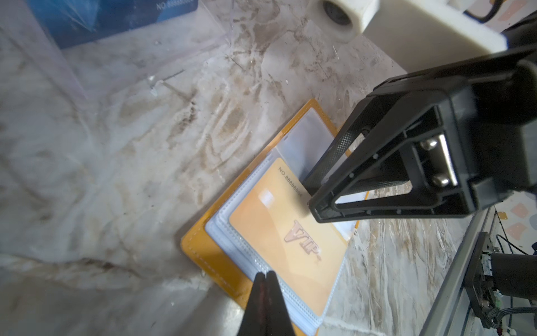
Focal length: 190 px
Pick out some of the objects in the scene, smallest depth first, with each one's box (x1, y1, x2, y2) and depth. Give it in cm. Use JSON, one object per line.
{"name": "clear plastic box", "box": [0, 0, 234, 103], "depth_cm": 9.1}
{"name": "yellow card holder", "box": [181, 99, 338, 309], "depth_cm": 9.9}

